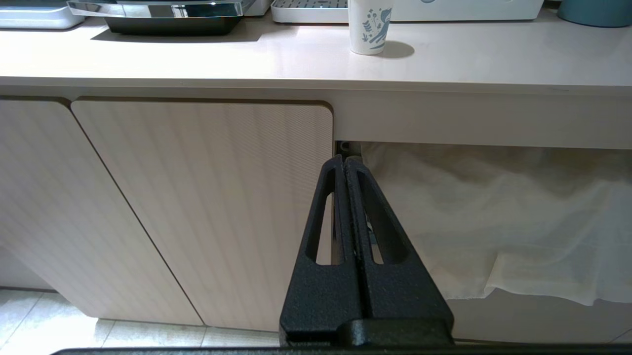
**Question:** What's the distance between point (72, 135) and point (550, 140)? [mm] A rough figure will do.
**Answer:** 751 mm

**Question:** Give an estimate of the distance between point (589, 30) and point (172, 110). [mm] A rough figure will do.
**Answer:** 704 mm

**Question:** the depth at point (44, 101)? [mm] A rough figure will do.
**Answer:** 485 mm

**Question:** How far off is point (164, 57) from whoever took this picture? [mm] A rough figure will do.
**Answer:** 496 mm

**Question:** I need to know which is nearer the camera, point (110, 302) or point (172, 110).
**Answer:** point (172, 110)

**Question:** How far is point (550, 140) from where the picture was taken? [mm] A rough figure will do.
**Answer:** 470 mm

**Question:** how about point (589, 30), is it farther than 1200 mm from the camera
**Answer:** no

**Question:** Camera distance of point (72, 135)? [mm] A rough figure will do.
**Answer:** 524 mm

